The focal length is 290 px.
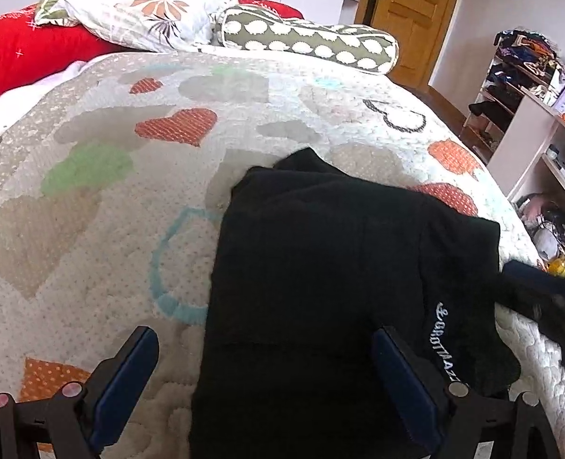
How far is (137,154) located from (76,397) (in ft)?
0.763

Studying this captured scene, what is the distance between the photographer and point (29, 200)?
0.183m

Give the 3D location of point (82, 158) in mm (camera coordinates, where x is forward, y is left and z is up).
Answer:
(229, 193, 74)

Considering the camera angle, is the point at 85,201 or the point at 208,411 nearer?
the point at 208,411

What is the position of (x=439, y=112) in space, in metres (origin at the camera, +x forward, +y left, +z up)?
(2.225, -1.440, 1.085)

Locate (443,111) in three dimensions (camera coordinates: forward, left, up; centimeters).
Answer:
(225.7, -150.9, 112.4)

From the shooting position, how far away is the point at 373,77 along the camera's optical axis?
0.545 m

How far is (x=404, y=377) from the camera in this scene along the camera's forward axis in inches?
3.13

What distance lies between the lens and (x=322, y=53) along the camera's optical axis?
0.547 meters

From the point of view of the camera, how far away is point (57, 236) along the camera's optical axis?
0.166 metres

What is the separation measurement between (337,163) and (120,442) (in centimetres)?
27.5

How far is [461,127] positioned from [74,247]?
2.596 meters

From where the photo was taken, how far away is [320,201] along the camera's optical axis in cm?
16.6

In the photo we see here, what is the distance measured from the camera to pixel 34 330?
119 mm

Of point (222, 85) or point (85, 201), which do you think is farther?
point (222, 85)

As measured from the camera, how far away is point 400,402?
0.256ft

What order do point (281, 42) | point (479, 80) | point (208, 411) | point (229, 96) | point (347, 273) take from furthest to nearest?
point (479, 80) > point (281, 42) > point (229, 96) > point (347, 273) > point (208, 411)

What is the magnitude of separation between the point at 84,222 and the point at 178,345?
121mm

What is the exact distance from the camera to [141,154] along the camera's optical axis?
0.242 m

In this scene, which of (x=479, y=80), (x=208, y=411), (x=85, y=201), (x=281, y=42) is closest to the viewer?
(x=208, y=411)

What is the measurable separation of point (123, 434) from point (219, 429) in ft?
0.186

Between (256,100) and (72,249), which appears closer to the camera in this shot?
(72,249)

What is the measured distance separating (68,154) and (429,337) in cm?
33.8
